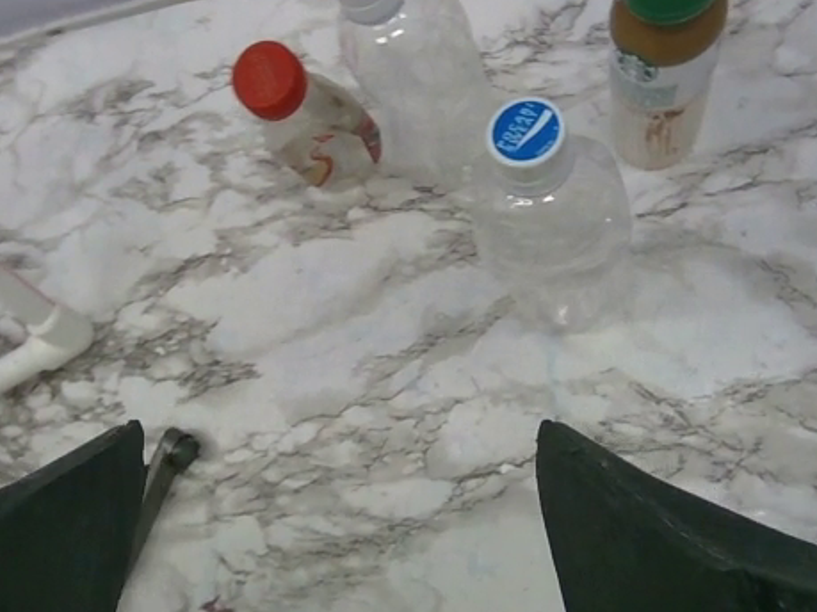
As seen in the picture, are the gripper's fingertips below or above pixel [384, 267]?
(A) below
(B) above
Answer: (A) below
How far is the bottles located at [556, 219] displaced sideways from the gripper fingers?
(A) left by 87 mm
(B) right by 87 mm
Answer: (B) right by 87 mm
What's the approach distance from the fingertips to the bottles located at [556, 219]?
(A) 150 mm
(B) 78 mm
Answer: (A) 150 mm
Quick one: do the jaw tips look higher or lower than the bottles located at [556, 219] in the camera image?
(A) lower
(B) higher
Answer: (A) lower
